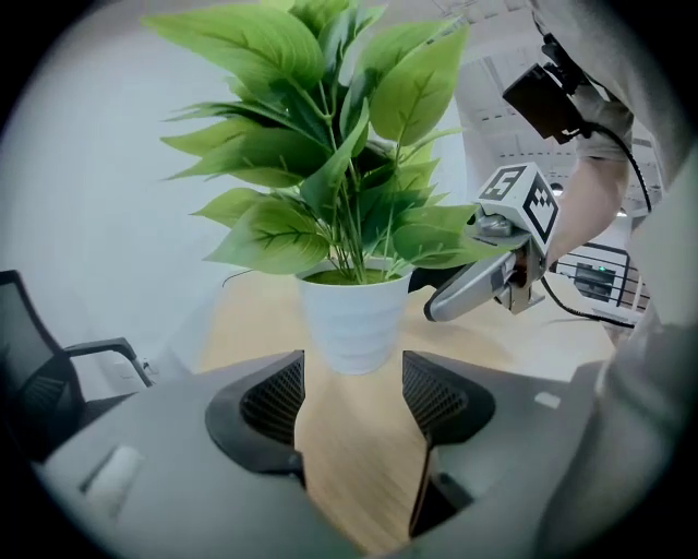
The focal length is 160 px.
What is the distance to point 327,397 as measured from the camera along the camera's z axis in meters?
0.124

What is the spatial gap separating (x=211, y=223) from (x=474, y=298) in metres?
0.811

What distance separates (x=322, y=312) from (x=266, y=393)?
64 millimetres

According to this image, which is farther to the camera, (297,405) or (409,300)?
(409,300)

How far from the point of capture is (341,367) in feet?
0.486

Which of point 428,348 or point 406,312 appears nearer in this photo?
point 428,348

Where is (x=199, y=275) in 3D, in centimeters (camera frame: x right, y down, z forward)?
(-62.0, -0.4, 52.9)

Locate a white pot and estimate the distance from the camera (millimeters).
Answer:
(354, 318), 116 millimeters

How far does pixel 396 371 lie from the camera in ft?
0.496

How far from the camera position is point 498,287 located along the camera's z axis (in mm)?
121

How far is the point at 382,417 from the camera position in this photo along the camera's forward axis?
0.105 meters

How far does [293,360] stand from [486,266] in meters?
0.167

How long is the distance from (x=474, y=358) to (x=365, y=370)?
0.422 ft

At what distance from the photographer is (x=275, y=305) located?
1.018 feet

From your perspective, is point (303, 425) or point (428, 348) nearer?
point (303, 425)

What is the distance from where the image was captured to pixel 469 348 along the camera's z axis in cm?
16.9

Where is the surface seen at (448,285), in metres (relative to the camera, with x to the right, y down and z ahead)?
(0.088, 0.008, 0.135)

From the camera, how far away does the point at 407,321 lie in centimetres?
24.5
